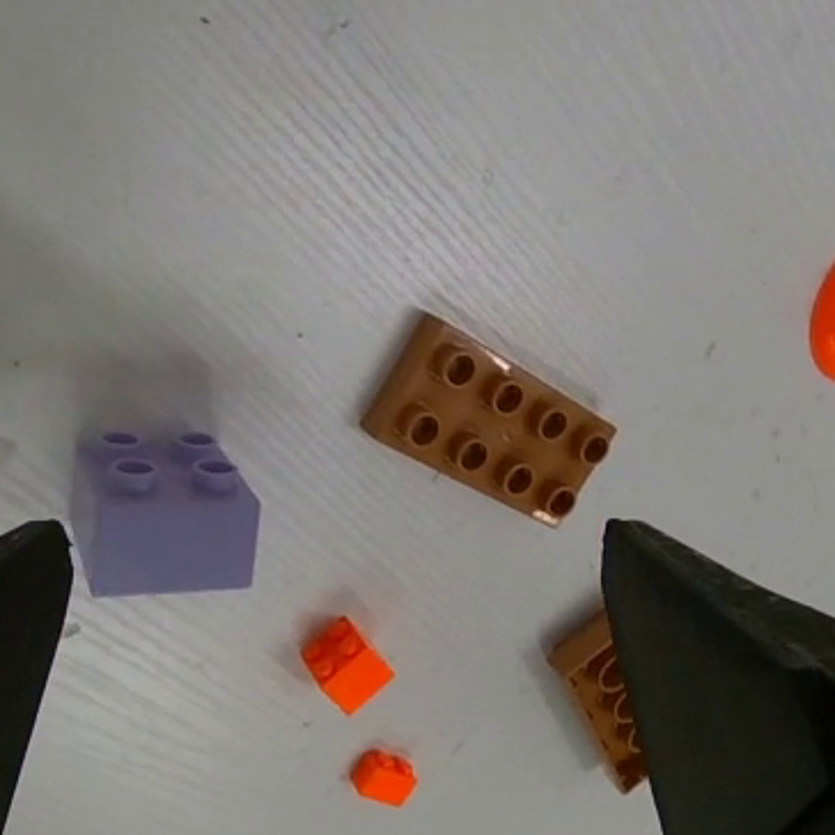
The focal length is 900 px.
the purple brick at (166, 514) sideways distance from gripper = 3.1 centimetres left
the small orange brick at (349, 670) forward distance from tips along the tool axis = 1.3 centimetres
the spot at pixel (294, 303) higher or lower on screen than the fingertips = higher
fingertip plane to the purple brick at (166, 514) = 1.3 centimetres
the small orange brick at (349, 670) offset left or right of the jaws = 0.2 centimetres right
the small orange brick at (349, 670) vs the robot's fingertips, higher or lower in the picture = lower
